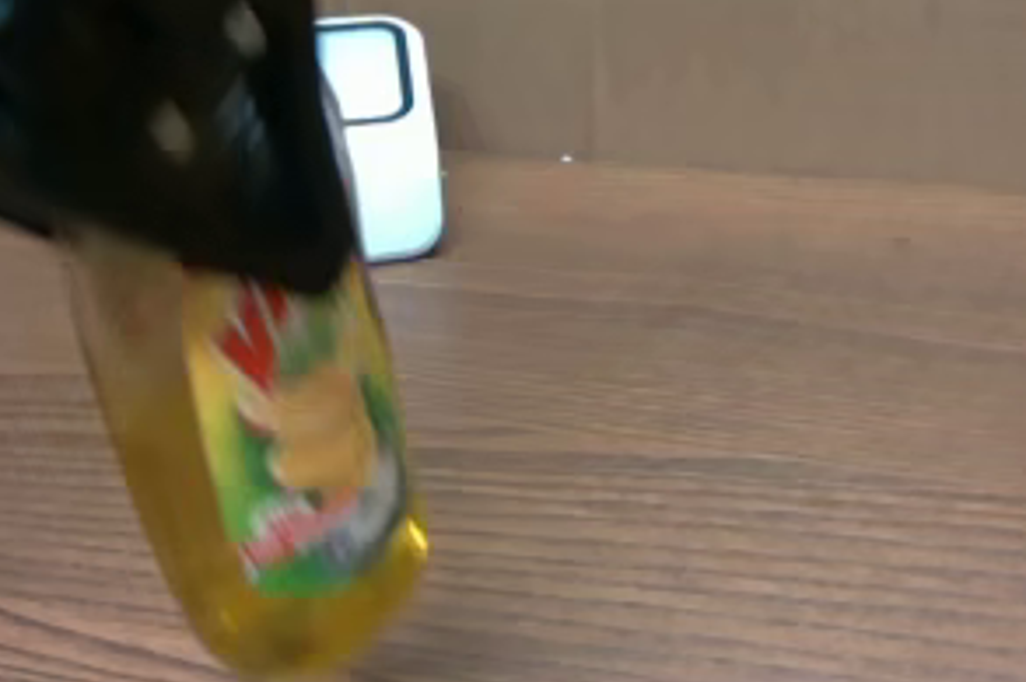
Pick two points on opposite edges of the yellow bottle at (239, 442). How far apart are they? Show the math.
True size ≈ 5.7 cm
Edges: (123, 475), (396, 399)
Size in pixels = √((396 − 123)² + (475 − 399)²) = 283 px
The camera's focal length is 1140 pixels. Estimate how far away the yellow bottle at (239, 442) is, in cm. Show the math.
Distance from the camera = focal length × true size ÷ size in pixels = 1140 × 5.7 ÷ 283 = 23.0 cm
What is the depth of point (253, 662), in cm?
24.5
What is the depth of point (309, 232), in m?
0.20
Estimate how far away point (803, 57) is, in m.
0.60
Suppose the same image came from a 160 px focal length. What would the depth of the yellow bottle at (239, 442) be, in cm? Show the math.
Distance from the camera = focal length × true size ÷ size in pixels = 160 × 5.7 ÷ 283 = 3.2 cm
